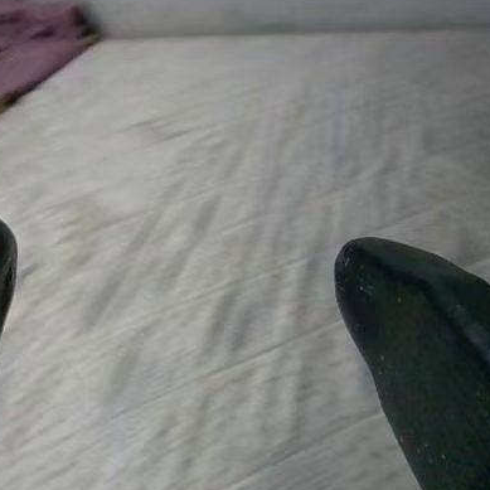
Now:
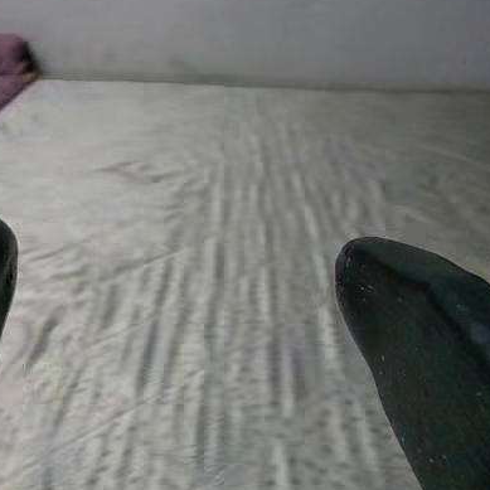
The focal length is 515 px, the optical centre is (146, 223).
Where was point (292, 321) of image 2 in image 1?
[264, 275]
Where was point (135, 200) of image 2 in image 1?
[150, 156]
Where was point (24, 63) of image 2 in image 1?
[83, 26]
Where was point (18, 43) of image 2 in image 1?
[73, 7]
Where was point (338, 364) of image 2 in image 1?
[296, 319]
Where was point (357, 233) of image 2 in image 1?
[372, 186]
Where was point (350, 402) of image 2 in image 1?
[294, 356]
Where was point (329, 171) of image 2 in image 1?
[366, 121]
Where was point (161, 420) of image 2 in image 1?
[103, 358]
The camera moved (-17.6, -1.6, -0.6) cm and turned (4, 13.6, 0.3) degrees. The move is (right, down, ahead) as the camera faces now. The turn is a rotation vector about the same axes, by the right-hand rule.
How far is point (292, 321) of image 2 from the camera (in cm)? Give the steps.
Same point in image 1: (264, 275)
Lens distortion: small
Without the rotation = (264, 275) rotated by (-4, -13.6, -0.3) degrees = (141, 310)
Parallax in x = 141 − 292 = -151 px
Pixels from centre = 141 − 146 = -5 px
Depth = (focal length × move right − pixels from centre × move ahead) / parallax = (515 × (-17.6) − (-5) × (-0.6)) / (-151) = (-9064 − 3) / (-151) = -9067 / (-151) = 60.0 cm
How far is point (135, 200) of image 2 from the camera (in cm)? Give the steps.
Same point in image 1: (150, 156)
Lens distortion: small
Without the rotation = (150, 156) rotated by (-4, -13.6, -0.3) degrees = (26, 191)
Parallax in x = 26 − 135 = -109 px
Pixels from centre = 26 − 146 = -120 px
Depth = (focal length × move right − pixels from centre × move ahead) / parallax = (515 × (-17.6) − (-120) × (-0.6)) / (-109) = (-9064 − 72) / (-109) = -9136 / (-109) = 83.8 cm
